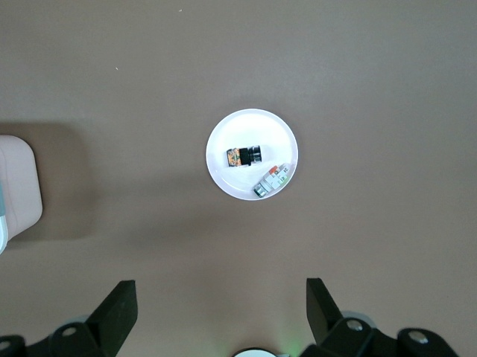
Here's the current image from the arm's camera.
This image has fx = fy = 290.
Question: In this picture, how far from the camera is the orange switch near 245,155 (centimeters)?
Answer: 56.6 cm

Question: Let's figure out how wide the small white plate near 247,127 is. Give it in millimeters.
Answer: 185 mm

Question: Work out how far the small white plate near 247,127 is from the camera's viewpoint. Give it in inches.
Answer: 22.9 in

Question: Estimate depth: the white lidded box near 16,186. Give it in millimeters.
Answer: 528 mm

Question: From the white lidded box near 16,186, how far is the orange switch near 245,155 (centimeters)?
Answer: 43.0 cm

